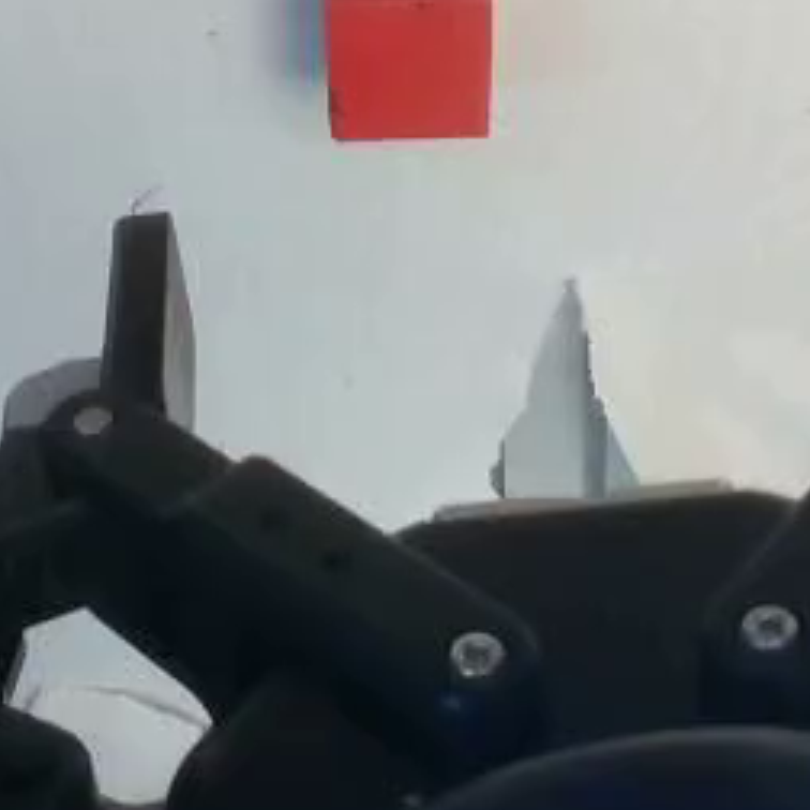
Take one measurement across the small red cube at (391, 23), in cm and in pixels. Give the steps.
Actual size ≈ 4.7 cm
Edges: (327, 25), (490, 20)
Apparent size = √((490 - 327)² + (25 - 20)²) = 163 px
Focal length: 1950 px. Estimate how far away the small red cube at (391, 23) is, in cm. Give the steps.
Depth = focal length × actual size / apparent size = 1950 × 4.7 / 163 = 56.2 cm
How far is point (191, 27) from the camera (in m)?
0.619
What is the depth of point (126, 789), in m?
0.912
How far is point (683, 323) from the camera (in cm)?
71.2
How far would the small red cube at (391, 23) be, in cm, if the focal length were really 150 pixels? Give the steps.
Depth = focal length × actual size / apparent size = 150 × 4.7 / 163 = 4.3 cm
